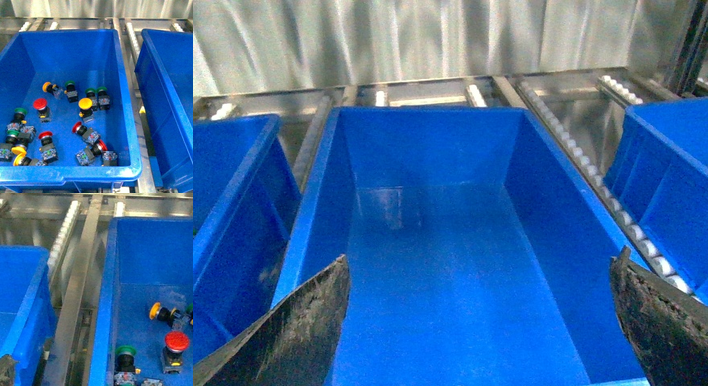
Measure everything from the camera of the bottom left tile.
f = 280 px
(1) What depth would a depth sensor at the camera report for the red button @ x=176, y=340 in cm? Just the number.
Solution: 46.8
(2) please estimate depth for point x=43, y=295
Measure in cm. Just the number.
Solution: 46.7
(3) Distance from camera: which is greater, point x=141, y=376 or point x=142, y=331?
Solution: point x=142, y=331
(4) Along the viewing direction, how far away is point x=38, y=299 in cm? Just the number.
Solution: 44.1
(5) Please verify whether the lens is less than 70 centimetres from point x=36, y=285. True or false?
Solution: True
